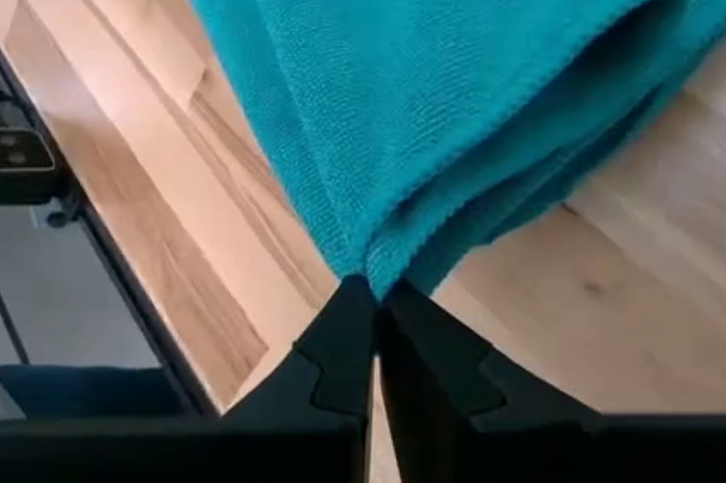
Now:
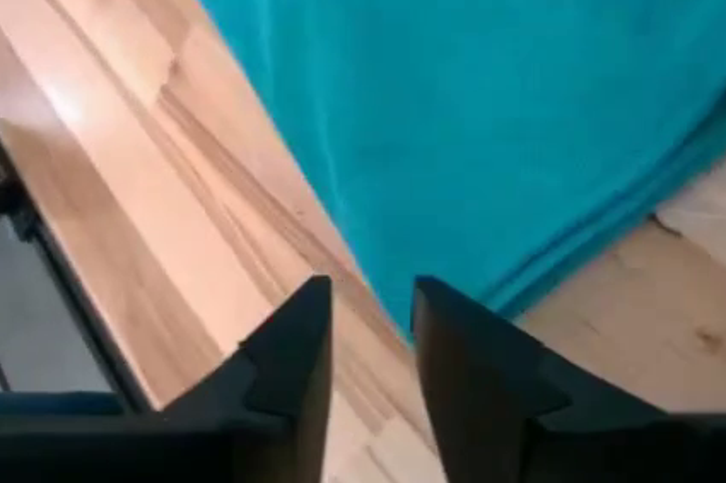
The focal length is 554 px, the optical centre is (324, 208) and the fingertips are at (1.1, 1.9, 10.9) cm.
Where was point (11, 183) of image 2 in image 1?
[60, 171]
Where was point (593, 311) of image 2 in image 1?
[516, 268]
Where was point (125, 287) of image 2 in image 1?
[164, 262]
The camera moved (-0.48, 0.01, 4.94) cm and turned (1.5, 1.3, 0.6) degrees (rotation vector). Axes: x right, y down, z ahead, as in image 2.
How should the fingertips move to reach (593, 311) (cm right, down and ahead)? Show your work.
In image 1: (516, 268)
Lens distortion: small
With the camera's turn undone = (516, 268) rotated by (-1.5, -1.3, -0.6) degrees = (503, 280)
Parallax in x = 503 − 593 = -90 px
Pixels from centre = 503 − 324 = 179 px
Depth = (focal length × move right − pixels from centre × move ahead) / parallax = (554 × (-0.48) − 179 × 4.94) / (-90) = (-265.92 − 884.26) / (-90) = -1150.18 / (-90) = 12.8 cm
Right of the camera = (x − centre x) × depth / focal length = (593 − 324) × 12.8 / 554 = 6.2 cm
Down from the camera = (y − centre y) × depth / focal length = (311 − 208) × 12.8 / 554 = 2.4 cm
Offset = (right, down, depth) − fingertips = (6.2, 2.4, 12.8) − (1.1, 1.9, 10.9) = (5.1, 0.5, 1.9) cm
Between the fingers? no
